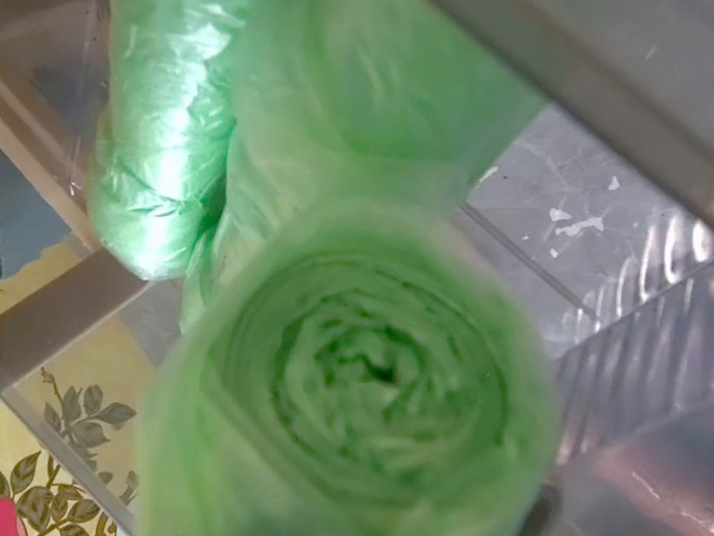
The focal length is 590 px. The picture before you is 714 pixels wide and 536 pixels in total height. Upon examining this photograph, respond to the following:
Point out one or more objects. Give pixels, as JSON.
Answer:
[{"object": "green roll", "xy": [345, 418]}]

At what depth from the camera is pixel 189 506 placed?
76 mm

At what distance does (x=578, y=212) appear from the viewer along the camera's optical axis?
29.3 centimetres

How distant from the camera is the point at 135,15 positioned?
0.325 ft

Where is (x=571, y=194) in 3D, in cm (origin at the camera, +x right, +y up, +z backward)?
(10.1, 3.4, -29.0)

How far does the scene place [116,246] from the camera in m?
0.138

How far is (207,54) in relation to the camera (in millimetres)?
101

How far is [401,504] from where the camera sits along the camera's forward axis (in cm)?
7.2

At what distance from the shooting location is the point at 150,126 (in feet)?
0.370

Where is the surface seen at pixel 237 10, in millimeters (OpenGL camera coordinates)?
(-21, 41, -96)

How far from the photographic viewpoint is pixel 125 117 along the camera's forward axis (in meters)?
0.115
